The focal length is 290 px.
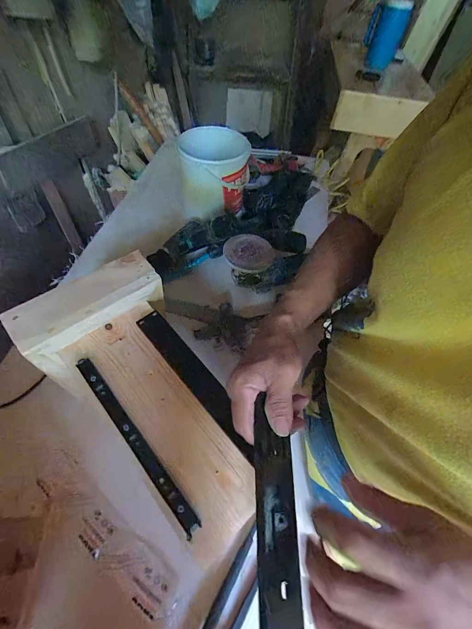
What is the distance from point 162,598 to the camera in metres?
0.363

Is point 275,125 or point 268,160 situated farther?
point 275,125

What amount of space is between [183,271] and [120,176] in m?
0.645

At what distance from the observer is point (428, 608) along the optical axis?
0.494ft

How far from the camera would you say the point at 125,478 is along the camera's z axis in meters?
0.417

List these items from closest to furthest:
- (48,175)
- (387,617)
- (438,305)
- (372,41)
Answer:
(387,617), (438,305), (48,175), (372,41)

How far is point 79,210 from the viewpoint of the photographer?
3.636ft

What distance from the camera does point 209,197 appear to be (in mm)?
710

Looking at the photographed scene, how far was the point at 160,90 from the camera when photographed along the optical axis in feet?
4.527

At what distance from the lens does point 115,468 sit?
419 mm

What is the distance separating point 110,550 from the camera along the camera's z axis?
1.256 feet

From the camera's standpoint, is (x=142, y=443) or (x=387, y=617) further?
(x=142, y=443)

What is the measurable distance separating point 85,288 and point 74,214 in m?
0.873

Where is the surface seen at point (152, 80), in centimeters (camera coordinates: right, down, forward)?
(-40.5, -114.1, 140.8)

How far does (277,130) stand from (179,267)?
1680 millimetres

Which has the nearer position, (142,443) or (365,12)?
(142,443)

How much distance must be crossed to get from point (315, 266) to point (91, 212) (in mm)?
1112

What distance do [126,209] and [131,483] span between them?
2.606ft

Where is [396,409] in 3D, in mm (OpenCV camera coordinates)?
(132, 78, 238)

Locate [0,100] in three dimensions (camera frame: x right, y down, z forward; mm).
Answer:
(-581, -529, 715)

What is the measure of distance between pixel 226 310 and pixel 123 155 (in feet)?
3.049

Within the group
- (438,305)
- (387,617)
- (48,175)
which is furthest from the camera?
(48,175)

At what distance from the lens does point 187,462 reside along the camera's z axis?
1.114 ft
